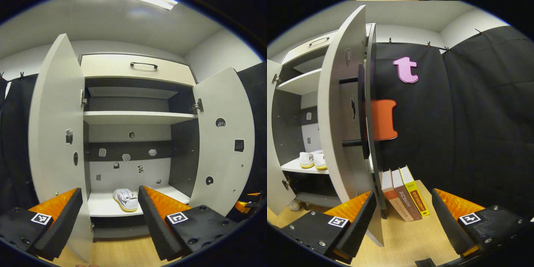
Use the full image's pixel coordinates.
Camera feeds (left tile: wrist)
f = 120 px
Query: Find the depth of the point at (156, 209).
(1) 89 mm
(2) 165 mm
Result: 1
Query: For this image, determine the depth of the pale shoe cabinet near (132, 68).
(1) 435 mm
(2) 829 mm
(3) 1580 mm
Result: 1
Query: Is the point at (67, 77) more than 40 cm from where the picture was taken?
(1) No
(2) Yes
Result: 1
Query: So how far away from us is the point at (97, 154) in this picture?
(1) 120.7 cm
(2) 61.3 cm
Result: 2
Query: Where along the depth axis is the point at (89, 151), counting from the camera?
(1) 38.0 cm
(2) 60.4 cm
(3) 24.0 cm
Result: 2
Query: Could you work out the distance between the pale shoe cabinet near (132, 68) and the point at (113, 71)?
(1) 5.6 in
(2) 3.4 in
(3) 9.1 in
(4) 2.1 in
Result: 2
